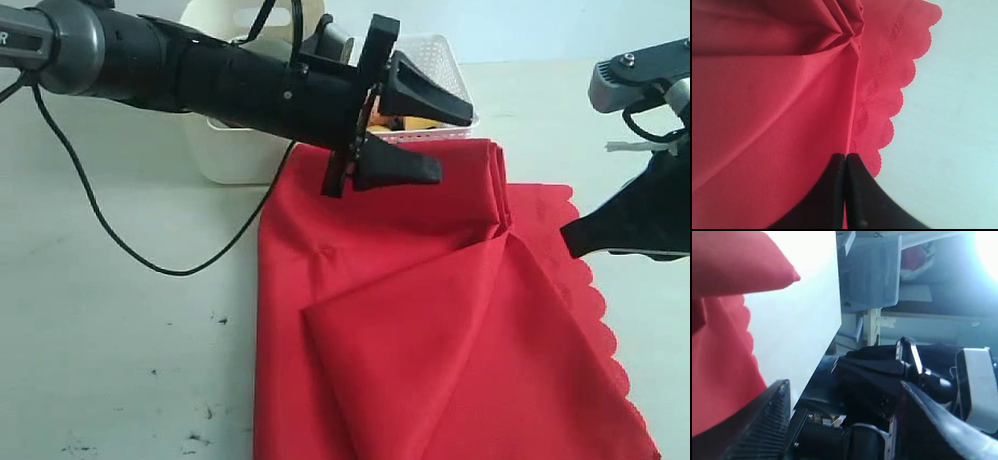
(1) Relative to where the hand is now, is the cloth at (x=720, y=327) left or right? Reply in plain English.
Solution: Going by the photo, left.
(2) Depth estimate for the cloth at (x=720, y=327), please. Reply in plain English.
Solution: 25.7 cm.
